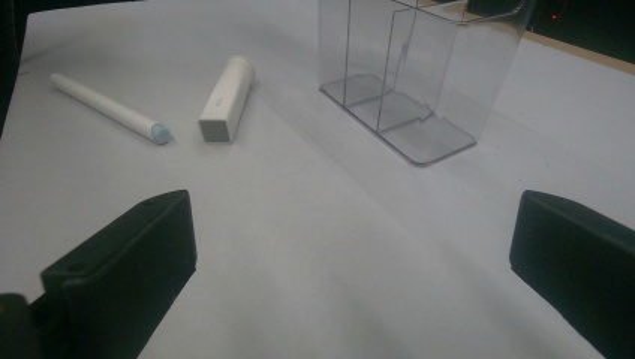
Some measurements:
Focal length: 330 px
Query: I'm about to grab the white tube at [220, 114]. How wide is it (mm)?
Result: Around 23 millimetres across.
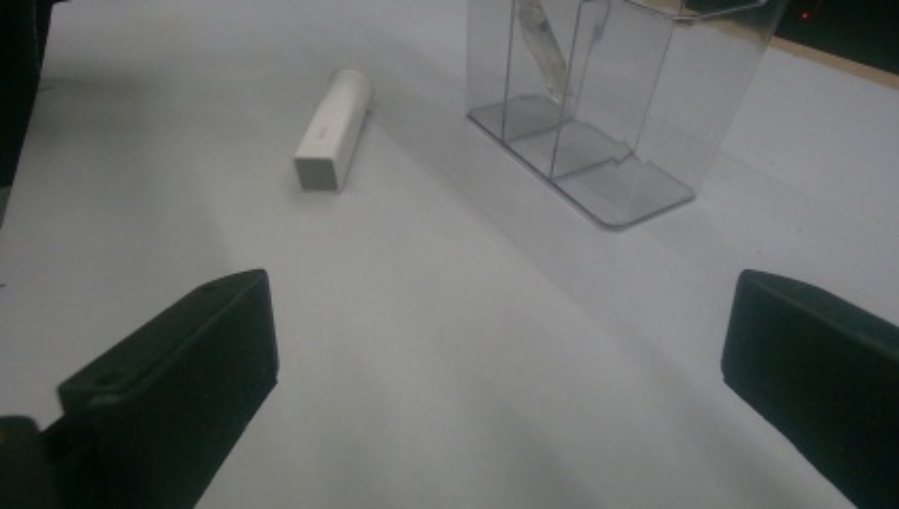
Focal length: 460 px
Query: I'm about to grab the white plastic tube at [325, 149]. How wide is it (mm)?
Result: Around 23 millimetres across.
